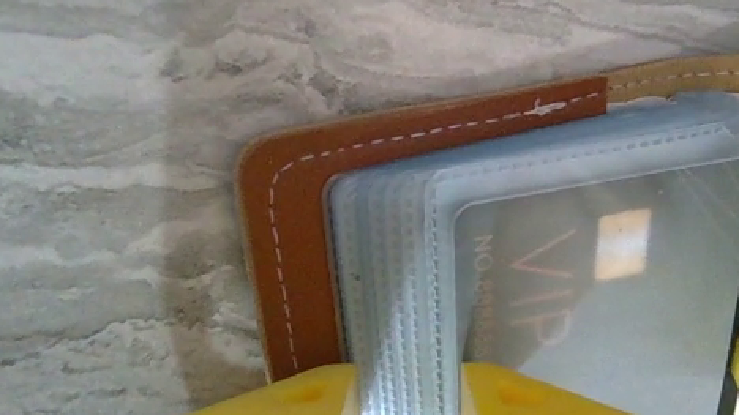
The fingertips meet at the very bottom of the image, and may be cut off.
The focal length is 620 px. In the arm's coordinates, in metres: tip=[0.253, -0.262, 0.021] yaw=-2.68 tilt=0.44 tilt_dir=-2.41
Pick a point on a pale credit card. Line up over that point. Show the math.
Pale credit card: pixel (629, 291)
Spot straight below the gripper: (408, 398)
Gap right in the image ≈ 0.035 m
Gap up in the image ≈ 0.013 m
Image right, in the arm's axes = (cos(yaw), sin(yaw)) = (cos(-2.68), sin(-2.68)) = (-0.895, -0.445)
Image up, in the arm's axes = (-sin(yaw), cos(yaw)) = (0.445, -0.895)
Move = gap right * image right + gap up * image up = 0.035 * (-0.895, -0.445) + 0.013 * (0.445, -0.895) = (-0.026, -0.027) m
Target = tip + move = (0.253, -0.262) + (-0.026, -0.027) = (0.227, -0.289) m
Distance to move = sqrt((-0.026)^2 + (-0.027)^2) = 0.037 m
Already lined up (within 0.02 m)? 0.037 >= 0.02, so no
